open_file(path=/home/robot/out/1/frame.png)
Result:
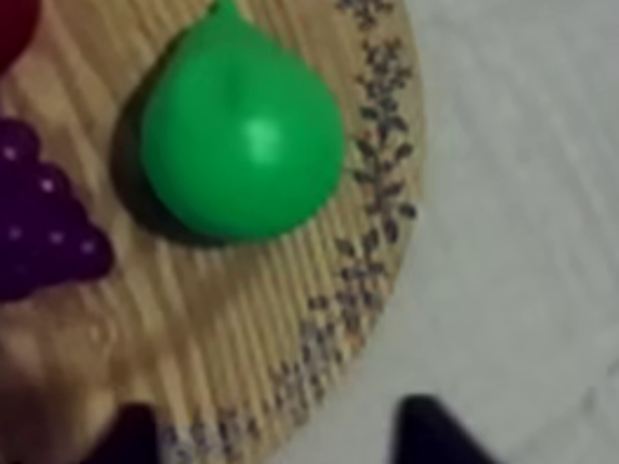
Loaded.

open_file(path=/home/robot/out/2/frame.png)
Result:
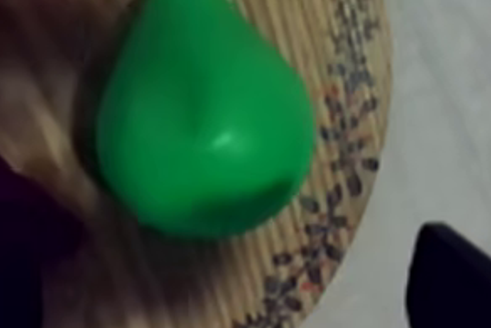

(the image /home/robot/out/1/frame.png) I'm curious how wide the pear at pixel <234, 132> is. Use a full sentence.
The pear at pixel <234, 132> is roughly 7.3 cm across.

